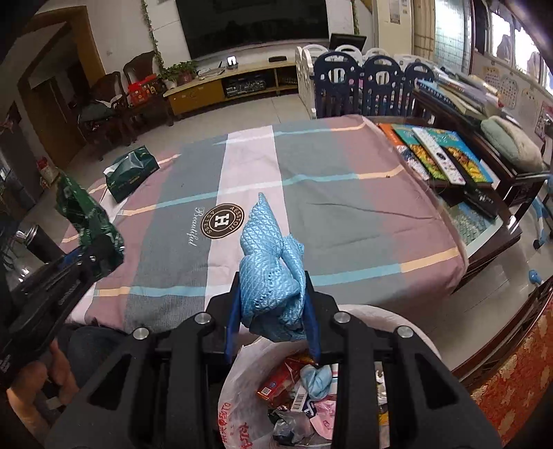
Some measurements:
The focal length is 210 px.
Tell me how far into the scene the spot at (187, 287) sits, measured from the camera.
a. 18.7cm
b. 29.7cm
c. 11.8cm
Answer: b
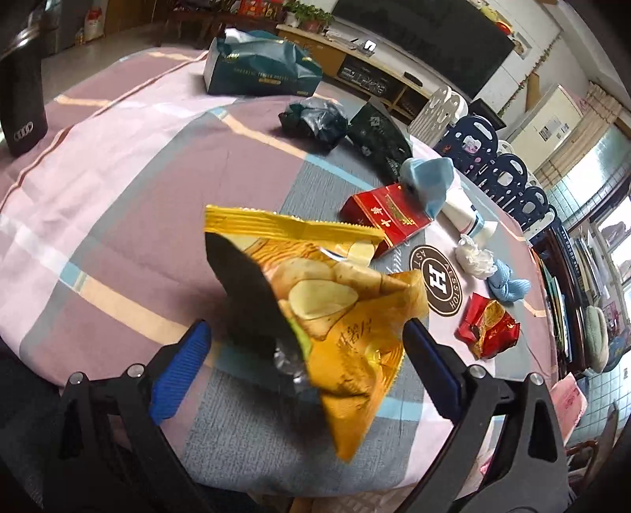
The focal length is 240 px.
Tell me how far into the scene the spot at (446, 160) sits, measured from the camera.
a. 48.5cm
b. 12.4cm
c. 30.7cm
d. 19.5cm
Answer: d
